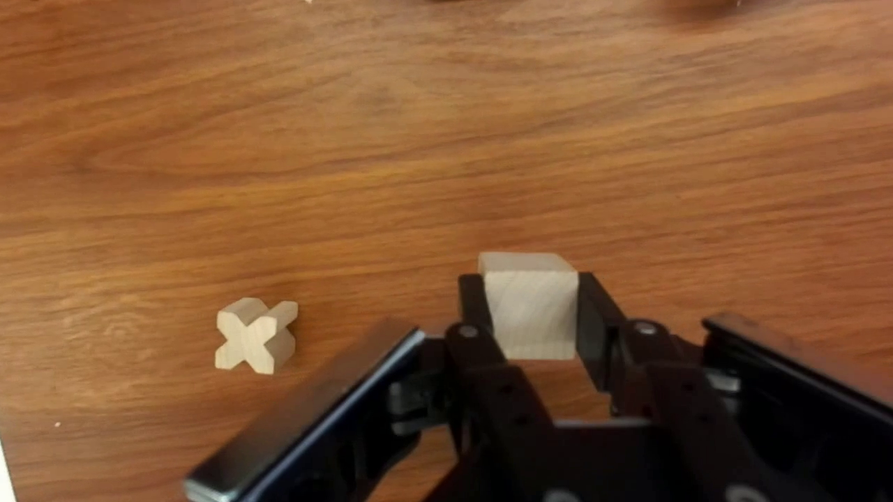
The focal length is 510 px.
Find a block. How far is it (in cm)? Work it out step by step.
Position in the image: (531, 281)
Edge pixels: (527, 359), (528, 253)
Size in pixels = sqrt((528 - 527)^2 + (359 - 253)^2) = 106 px
Physical size: about 3.7 cm
Distance = focal length * physical size / size in pixels = 510 * 3.7 / 106 = 17.8 cm
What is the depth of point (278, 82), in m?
0.210
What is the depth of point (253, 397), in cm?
23.2
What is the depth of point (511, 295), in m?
0.162
